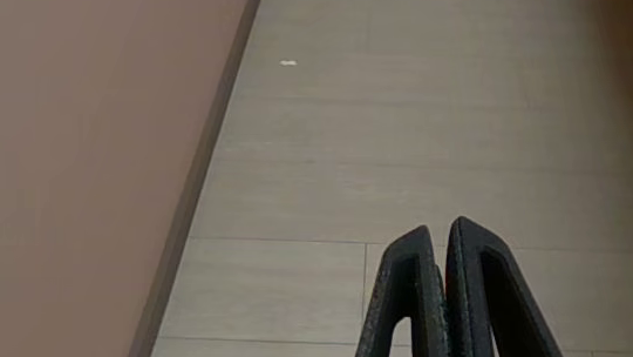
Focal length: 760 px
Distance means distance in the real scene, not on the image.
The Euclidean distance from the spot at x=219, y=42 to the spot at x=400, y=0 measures 0.5 metres.
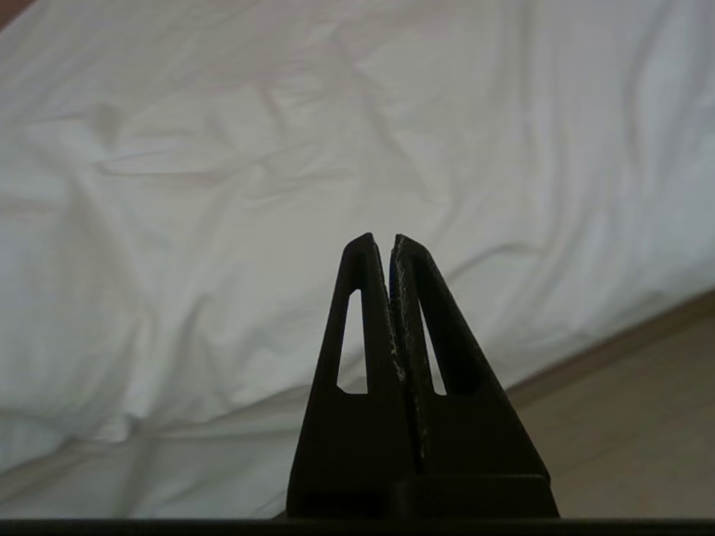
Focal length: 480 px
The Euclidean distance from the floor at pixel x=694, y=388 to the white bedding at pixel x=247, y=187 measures 0.9 metres.
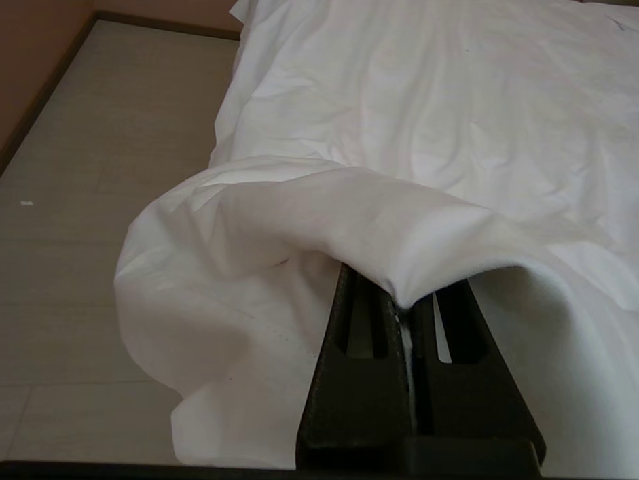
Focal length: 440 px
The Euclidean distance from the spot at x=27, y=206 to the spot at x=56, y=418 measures 0.7 metres.
